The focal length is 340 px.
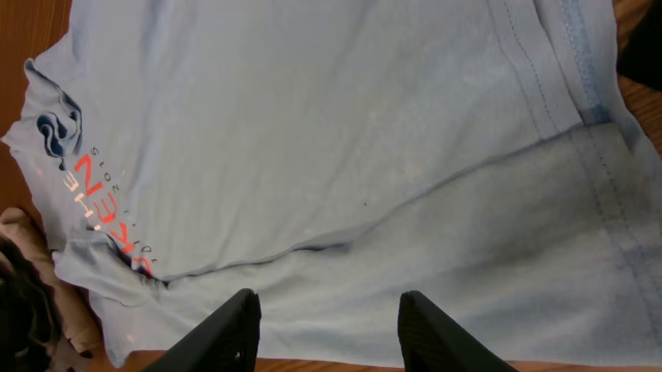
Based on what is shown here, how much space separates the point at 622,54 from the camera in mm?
130

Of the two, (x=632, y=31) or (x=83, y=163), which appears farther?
(x=83, y=163)

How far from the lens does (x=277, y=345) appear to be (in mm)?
319

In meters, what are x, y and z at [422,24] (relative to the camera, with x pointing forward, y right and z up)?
(0.162, 0.046, 0.078)

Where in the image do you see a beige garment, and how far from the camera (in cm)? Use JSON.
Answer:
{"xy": [26, 248], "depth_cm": 56.3}

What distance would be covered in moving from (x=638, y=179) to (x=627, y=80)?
4.2cm

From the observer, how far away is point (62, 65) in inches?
13.86

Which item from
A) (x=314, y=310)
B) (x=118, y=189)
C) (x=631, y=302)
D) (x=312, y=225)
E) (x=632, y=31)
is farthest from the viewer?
(x=118, y=189)

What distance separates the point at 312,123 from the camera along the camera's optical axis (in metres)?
0.21

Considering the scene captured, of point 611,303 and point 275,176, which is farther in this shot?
point 275,176

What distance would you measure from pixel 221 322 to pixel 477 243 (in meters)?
0.15

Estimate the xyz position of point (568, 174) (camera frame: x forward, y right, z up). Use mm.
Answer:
(152, 110, 5)

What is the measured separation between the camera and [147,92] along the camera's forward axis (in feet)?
0.96

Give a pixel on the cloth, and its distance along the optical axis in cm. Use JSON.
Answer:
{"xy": [341, 155], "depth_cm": 21.1}

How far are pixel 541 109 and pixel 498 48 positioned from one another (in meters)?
0.03

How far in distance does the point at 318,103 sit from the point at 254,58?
0.181ft

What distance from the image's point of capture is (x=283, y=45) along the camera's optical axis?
0.21 m

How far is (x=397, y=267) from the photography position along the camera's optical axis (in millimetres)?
217

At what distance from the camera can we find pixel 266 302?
0.30 metres
